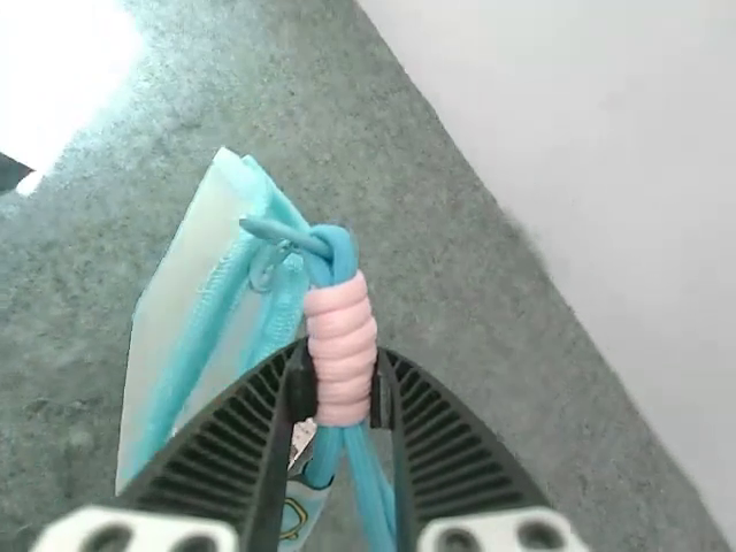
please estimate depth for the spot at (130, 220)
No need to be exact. 37 centimetres.
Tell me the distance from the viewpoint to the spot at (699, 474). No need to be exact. 50 centimetres.
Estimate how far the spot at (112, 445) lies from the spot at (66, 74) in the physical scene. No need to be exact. 29 centimetres.
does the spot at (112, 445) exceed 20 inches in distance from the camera No.
